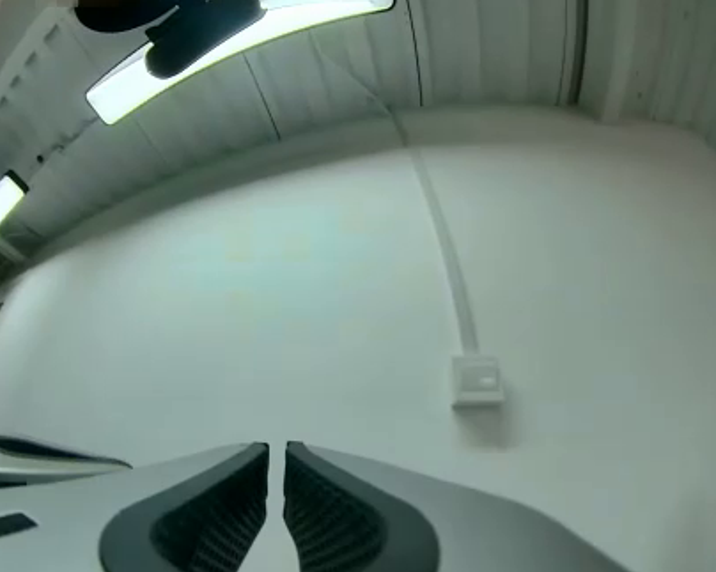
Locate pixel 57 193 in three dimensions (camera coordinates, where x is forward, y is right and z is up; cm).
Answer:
(123.3, -227.2, 84.4)

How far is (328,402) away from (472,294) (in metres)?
0.384

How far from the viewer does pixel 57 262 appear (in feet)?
3.969

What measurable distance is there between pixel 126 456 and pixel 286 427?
47.4 centimetres

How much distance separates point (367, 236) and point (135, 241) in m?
1.133

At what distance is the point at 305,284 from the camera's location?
68.0 centimetres

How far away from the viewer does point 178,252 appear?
34.51 inches

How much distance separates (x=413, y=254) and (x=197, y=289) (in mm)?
645

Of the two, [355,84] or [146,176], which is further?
[146,176]

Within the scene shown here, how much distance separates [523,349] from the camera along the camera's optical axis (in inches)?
20.23

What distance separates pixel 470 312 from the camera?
575 millimetres

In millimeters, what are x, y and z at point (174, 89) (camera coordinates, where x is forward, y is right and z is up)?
(976, -824, 1022)

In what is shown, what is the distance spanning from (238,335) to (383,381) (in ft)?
1.220

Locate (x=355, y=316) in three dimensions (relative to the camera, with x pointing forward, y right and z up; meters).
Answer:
(0.607, -0.005, -0.067)

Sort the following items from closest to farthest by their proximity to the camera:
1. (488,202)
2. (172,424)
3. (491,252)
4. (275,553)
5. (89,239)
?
1. (275,553)
2. (172,424)
3. (491,252)
4. (488,202)
5. (89,239)

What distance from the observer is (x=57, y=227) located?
4.808ft

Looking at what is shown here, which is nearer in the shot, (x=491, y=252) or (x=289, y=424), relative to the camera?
(x=289, y=424)

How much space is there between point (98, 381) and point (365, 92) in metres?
1.616

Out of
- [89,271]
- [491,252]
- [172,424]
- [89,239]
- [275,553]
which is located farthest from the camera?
[89,239]

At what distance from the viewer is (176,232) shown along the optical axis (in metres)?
0.963

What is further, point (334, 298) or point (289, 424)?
point (334, 298)

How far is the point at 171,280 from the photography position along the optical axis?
2.583 ft

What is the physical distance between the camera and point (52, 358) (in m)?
0.675
